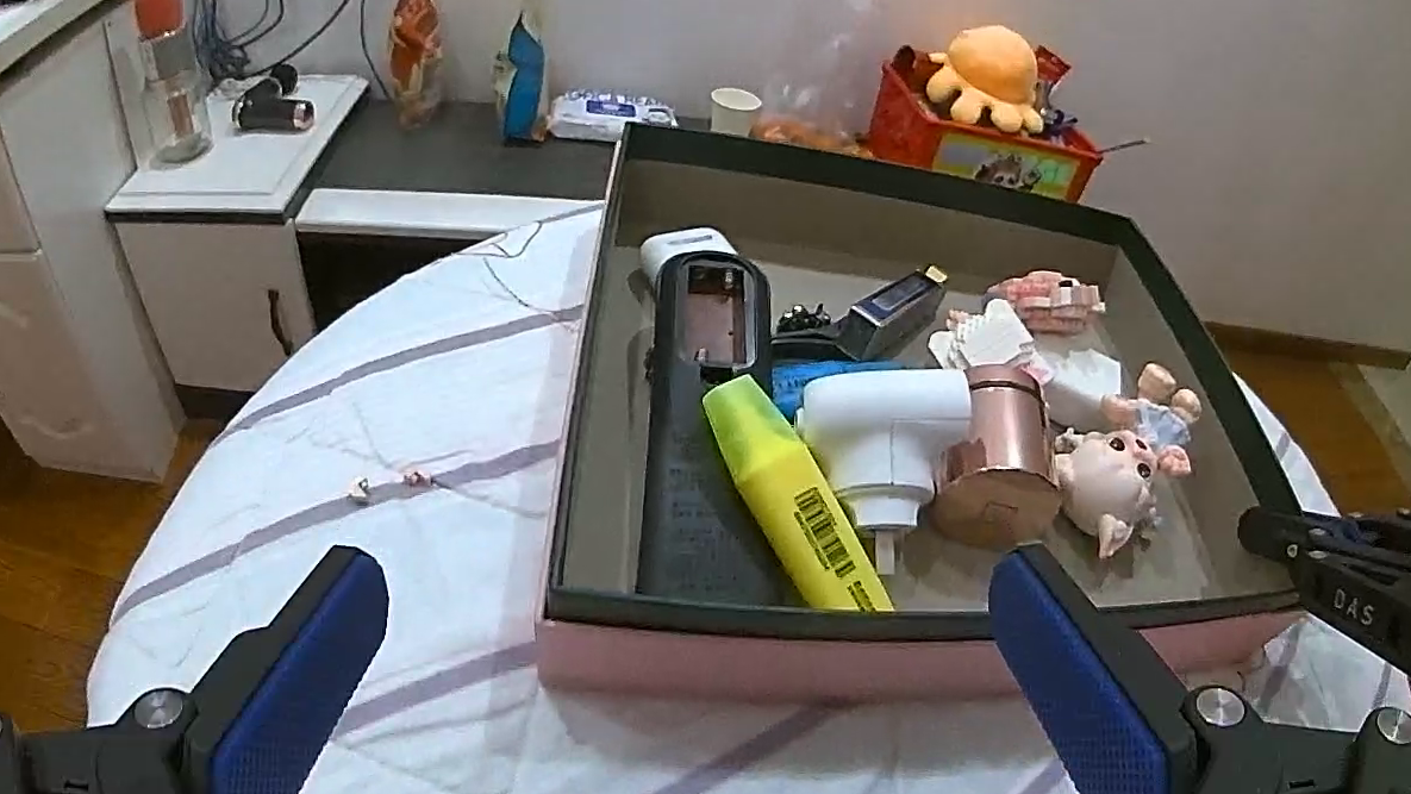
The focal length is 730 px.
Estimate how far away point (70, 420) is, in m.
0.821
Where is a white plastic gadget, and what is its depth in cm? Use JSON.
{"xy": [885, 421], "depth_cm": 22.9}
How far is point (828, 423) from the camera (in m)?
0.230
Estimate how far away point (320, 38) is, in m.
1.012
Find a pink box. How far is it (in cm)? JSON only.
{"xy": [772, 660], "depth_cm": 18.1}
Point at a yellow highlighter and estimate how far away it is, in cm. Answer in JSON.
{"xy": [795, 499], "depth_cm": 21.3}
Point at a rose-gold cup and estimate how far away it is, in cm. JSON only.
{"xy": [998, 463], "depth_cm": 22.6}
